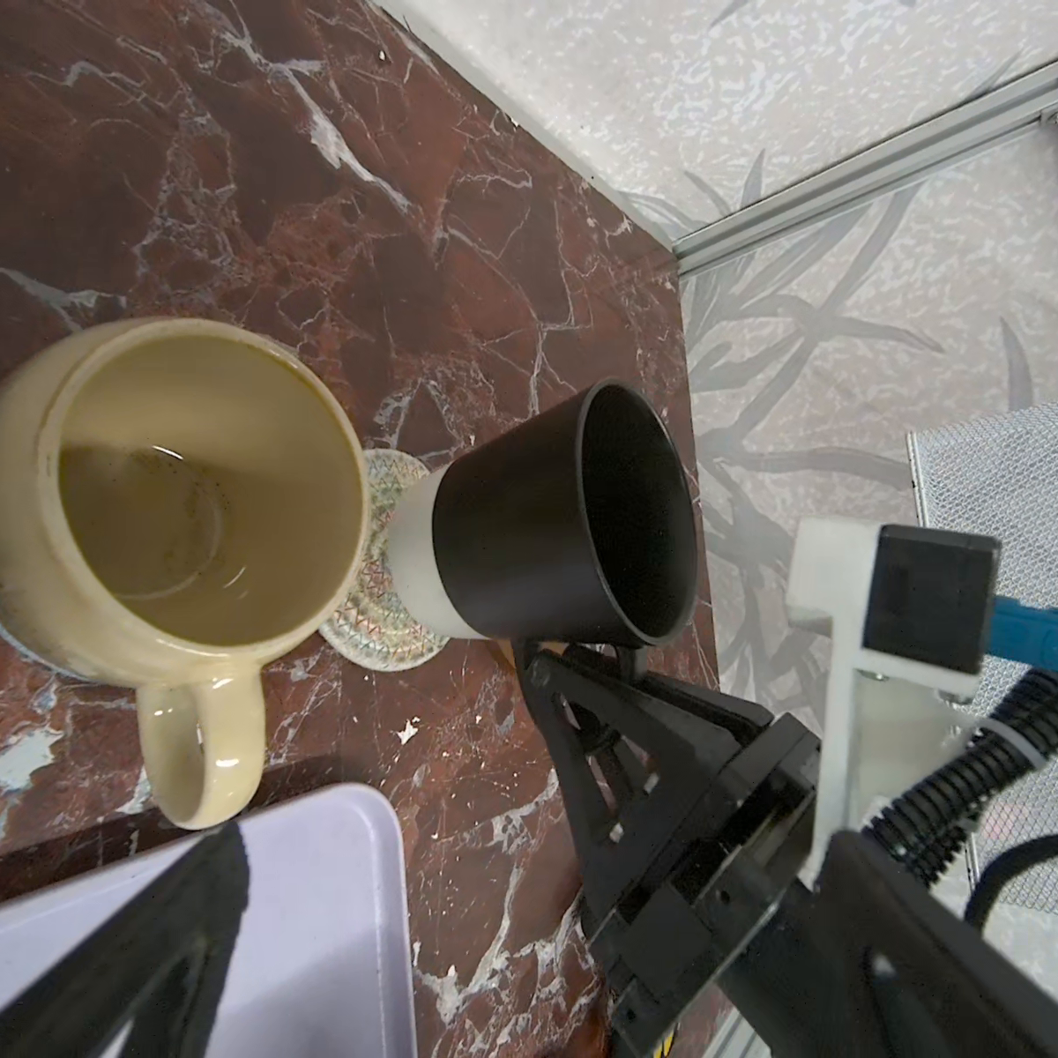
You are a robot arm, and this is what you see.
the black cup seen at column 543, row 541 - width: 0.077 m
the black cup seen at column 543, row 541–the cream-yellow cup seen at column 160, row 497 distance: 0.148 m
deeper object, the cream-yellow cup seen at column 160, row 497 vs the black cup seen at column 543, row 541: The cream-yellow cup
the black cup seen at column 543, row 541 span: 0.119 m
